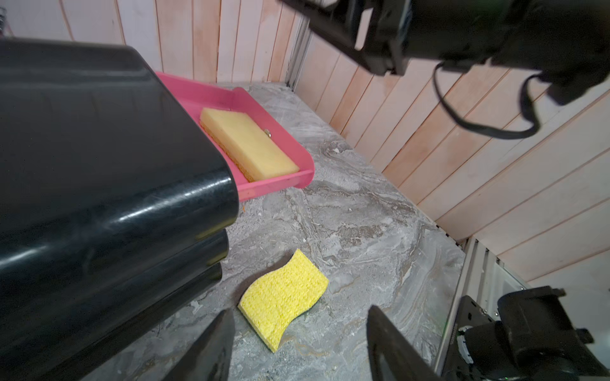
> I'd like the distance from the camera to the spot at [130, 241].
10.9 centimeters
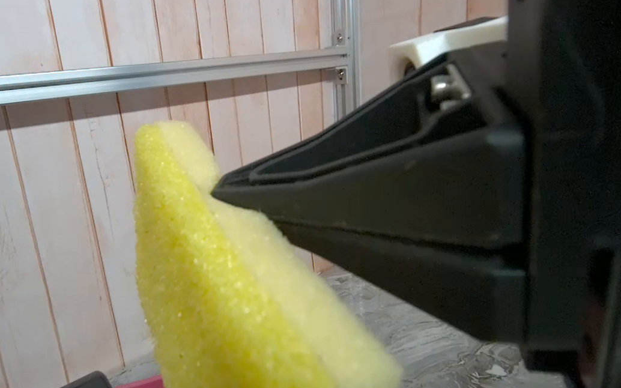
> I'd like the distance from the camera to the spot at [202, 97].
59.2 centimeters
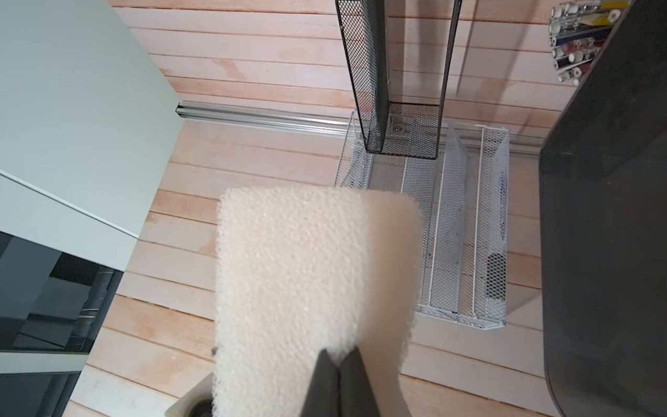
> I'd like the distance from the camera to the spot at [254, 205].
10.5 centimeters
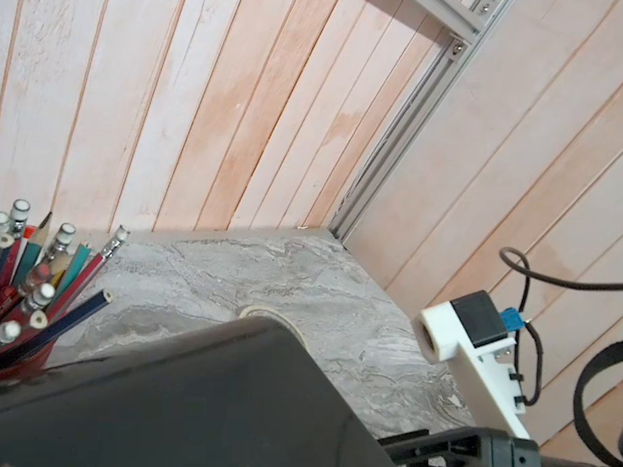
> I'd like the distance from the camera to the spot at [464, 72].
75.8 centimeters
